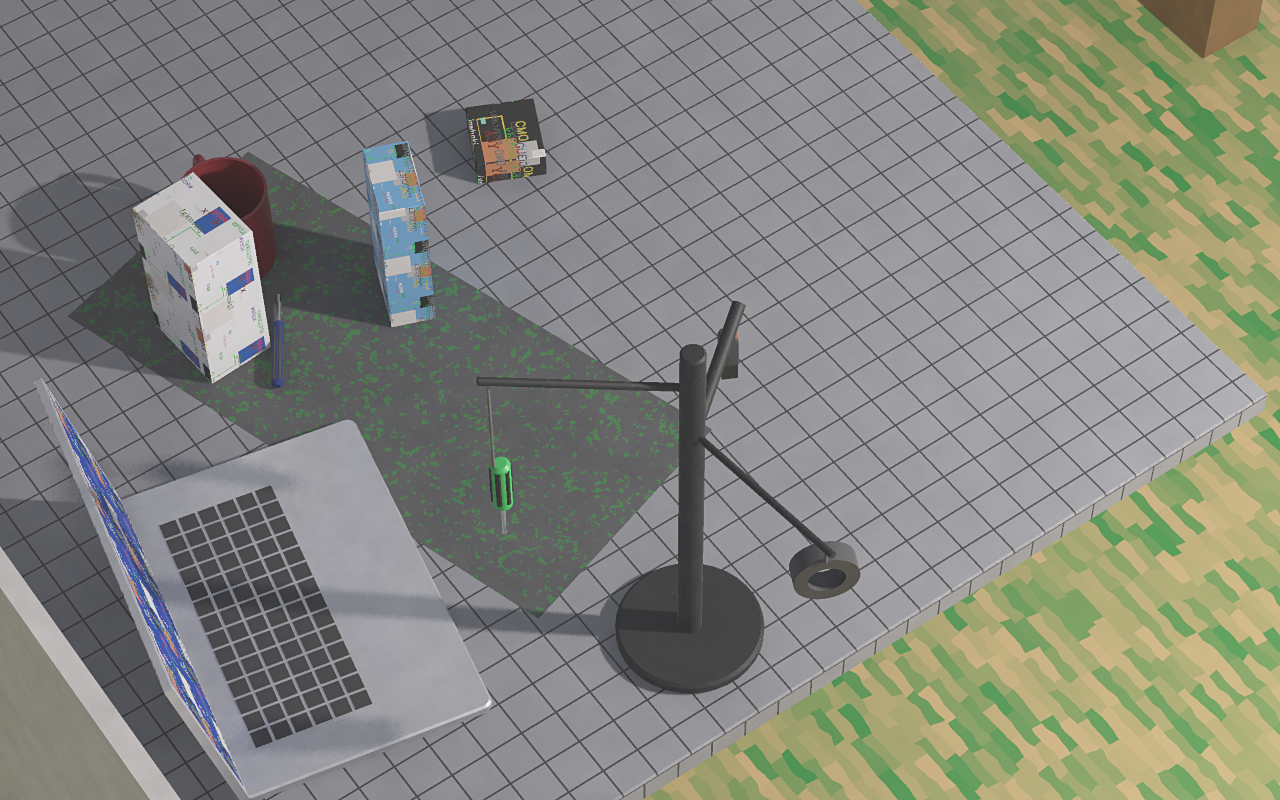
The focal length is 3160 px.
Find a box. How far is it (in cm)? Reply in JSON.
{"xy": [202, 277], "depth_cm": 294.3}
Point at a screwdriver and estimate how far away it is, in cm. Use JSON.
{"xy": [278, 348], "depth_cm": 307.4}
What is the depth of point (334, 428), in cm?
301.6
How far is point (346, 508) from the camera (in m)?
2.96
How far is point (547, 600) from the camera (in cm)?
291.1
